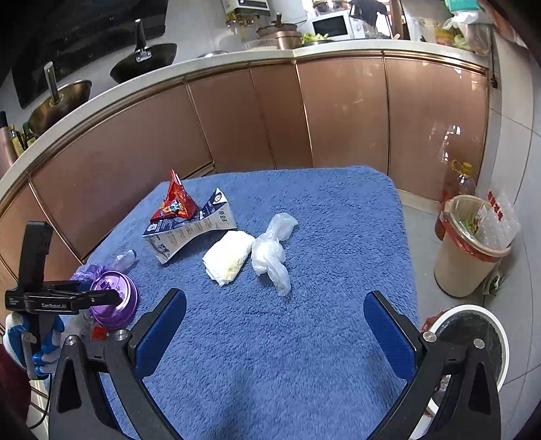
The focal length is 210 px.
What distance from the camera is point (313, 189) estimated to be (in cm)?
32.3

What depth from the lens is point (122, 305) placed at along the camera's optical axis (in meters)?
0.195

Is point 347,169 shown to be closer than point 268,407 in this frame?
No

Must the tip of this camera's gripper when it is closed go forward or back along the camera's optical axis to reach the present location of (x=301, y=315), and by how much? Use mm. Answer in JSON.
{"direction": "forward", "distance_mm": 48}

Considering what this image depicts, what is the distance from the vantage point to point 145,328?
0.068m

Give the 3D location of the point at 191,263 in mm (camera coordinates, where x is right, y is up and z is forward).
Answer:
(-111, -44, 259)

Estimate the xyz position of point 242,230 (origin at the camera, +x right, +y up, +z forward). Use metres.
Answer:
(-0.046, -0.001, 0.287)

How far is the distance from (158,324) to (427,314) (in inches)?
29.47

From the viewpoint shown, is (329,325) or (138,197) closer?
(329,325)

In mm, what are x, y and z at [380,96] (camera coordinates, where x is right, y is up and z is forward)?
(447, 566, 671)

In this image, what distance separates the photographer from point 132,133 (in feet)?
1.490

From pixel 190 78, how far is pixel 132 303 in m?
0.670

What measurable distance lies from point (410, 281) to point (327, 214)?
140 millimetres

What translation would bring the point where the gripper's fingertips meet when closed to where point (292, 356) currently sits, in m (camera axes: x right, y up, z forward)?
(0.013, -0.067, 0.020)

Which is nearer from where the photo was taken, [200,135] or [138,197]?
[138,197]

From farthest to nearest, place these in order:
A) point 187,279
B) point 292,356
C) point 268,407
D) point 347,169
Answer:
point 347,169
point 187,279
point 292,356
point 268,407

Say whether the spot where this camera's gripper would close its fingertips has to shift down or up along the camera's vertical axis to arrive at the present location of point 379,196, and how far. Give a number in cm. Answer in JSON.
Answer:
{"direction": "up", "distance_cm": 8.6}

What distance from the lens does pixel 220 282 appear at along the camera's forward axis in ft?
0.716

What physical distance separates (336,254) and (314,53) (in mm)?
983

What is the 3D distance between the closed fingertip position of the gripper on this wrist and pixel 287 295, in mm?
74

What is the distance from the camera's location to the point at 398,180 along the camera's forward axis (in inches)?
34.27

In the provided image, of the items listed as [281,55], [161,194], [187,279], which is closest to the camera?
[187,279]

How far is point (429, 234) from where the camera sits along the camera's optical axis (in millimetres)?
756

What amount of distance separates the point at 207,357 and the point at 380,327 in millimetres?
154

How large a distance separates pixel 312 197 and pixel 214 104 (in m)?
0.569

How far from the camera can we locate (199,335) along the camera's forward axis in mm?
178

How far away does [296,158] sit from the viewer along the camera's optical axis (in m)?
1.050
